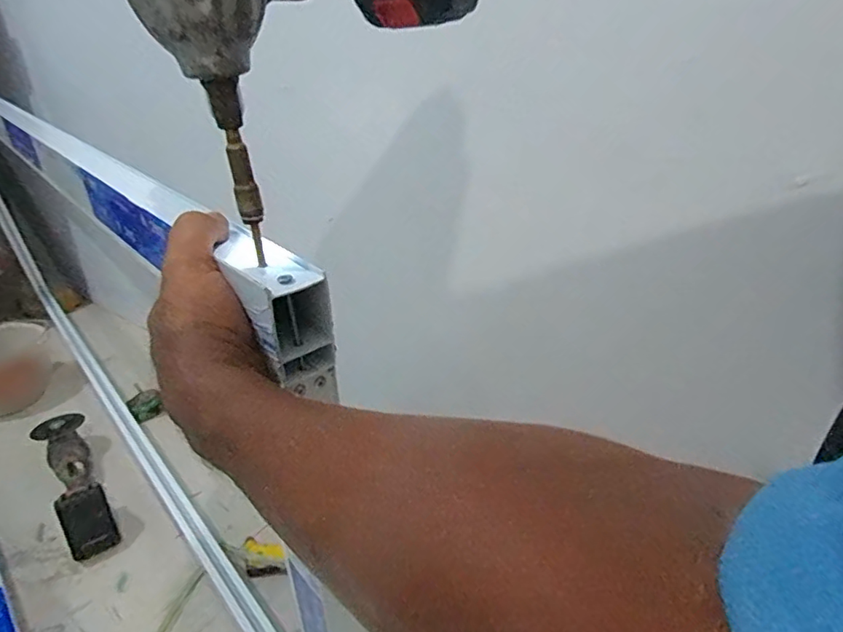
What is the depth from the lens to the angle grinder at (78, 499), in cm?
107.0
